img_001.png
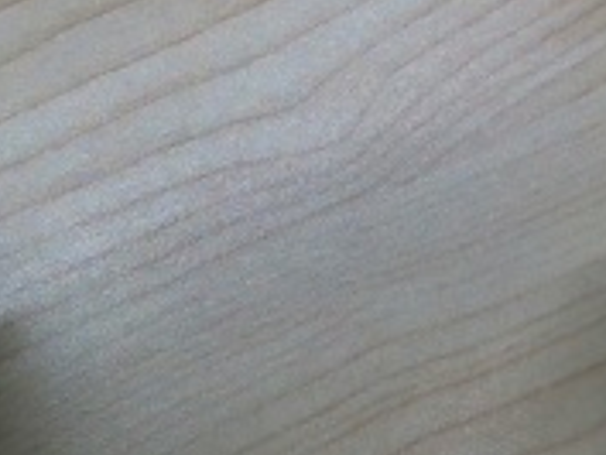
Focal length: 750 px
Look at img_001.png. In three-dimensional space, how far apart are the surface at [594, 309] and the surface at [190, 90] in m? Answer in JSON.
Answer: {"estimate_m": 0.065}
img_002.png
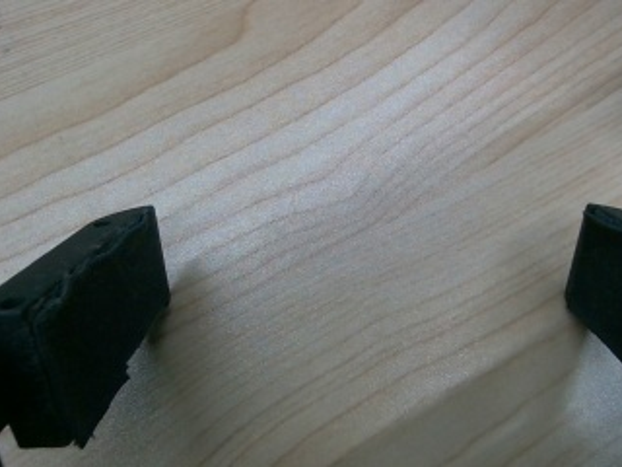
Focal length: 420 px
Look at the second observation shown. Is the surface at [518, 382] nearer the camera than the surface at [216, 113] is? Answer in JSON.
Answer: {"estimate": true}
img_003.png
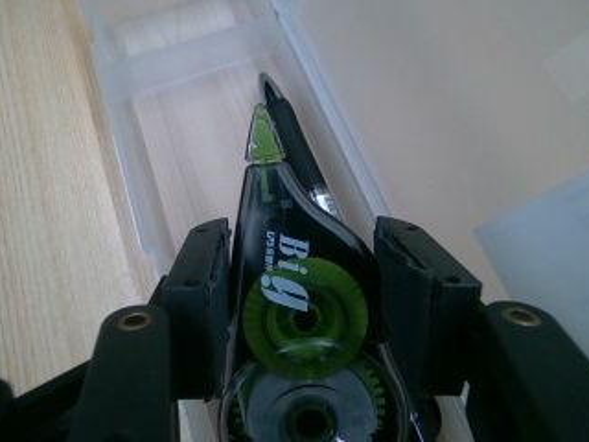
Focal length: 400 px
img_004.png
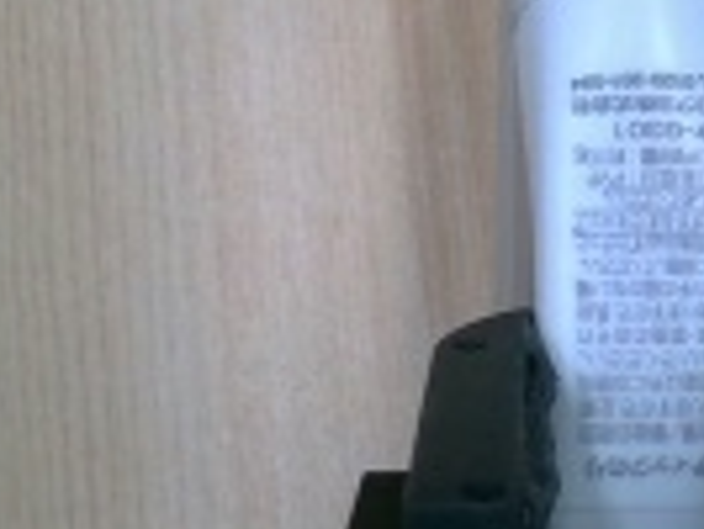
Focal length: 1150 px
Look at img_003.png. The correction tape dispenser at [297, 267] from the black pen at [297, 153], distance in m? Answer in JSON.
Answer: {"estimate_m": 0.048}
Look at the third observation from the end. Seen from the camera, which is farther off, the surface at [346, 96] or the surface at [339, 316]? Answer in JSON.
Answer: {"estimate": "surface at [346, 96]"}
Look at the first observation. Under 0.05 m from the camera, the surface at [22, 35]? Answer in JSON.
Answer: {"estimate": false}
